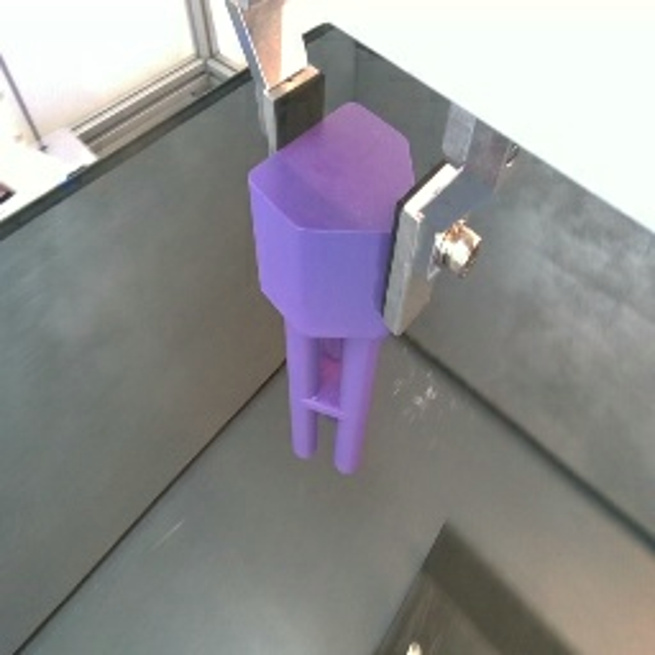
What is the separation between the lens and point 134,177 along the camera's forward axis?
0.363m

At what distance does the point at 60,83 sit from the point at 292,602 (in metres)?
0.809

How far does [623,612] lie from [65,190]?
53.5 cm

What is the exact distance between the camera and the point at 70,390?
336 mm

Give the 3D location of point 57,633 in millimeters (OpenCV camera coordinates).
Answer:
(-216, 188, 328)

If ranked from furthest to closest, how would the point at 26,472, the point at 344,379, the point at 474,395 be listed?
the point at 474,395
the point at 26,472
the point at 344,379

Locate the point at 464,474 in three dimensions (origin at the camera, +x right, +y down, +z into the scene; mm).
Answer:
(138, 104, 382)

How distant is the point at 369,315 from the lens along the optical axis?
0.147 metres

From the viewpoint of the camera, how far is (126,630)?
32.7cm

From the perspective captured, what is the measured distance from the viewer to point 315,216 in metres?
0.128

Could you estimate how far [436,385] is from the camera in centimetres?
43.0

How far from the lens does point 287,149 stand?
0.148 m

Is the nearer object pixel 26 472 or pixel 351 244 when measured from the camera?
pixel 351 244

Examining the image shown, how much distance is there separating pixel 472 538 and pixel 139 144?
0.411 meters

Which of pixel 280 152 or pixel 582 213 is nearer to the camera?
pixel 280 152

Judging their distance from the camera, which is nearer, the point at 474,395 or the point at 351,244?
the point at 351,244

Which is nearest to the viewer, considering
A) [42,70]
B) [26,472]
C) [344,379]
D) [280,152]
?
[280,152]

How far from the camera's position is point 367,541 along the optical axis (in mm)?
356

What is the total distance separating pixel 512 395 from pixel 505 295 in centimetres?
7.5

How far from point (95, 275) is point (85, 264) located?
0.033 ft

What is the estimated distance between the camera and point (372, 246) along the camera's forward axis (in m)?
0.127

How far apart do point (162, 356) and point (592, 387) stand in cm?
39.7

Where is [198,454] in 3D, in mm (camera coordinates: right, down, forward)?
(-119, 91, 393)
